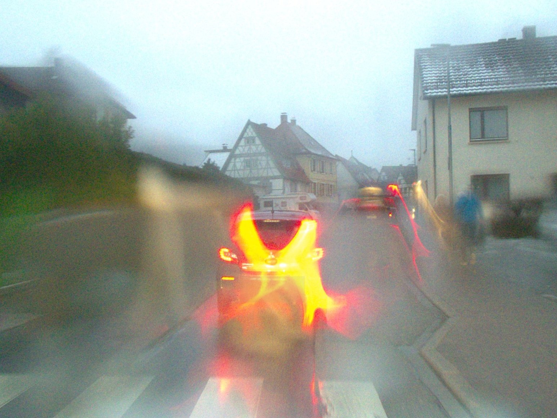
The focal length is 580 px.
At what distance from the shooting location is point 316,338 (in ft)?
24.1

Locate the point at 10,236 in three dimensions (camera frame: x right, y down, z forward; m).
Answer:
(-7.30, 0.71, 15.74)

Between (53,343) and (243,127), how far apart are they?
51.3m

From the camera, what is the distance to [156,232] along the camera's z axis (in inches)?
855

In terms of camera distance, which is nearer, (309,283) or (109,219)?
(309,283)

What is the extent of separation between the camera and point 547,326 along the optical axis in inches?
288

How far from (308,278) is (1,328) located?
13.5ft

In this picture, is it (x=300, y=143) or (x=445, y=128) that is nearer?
(x=445, y=128)

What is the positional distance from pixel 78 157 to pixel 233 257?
10.6 metres

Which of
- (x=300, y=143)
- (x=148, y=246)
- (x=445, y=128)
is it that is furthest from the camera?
(x=300, y=143)

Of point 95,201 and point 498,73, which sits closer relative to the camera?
point 95,201

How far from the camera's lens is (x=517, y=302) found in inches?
356

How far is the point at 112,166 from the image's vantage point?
17.6 metres

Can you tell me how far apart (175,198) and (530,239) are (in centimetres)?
1306

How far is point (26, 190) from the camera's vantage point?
50.9 feet

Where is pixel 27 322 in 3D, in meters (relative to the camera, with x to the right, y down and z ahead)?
(-3.48, 1.50, 8.01)

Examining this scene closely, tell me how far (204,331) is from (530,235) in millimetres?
14373

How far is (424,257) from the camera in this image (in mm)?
17061

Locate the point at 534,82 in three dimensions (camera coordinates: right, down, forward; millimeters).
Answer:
(10740, -5047, 24487)

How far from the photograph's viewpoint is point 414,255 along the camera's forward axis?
18180 millimetres

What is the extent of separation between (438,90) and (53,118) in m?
16.2

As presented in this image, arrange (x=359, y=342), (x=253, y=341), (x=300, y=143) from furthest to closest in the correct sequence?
(x=300, y=143) > (x=253, y=341) > (x=359, y=342)

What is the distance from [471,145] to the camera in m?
24.8
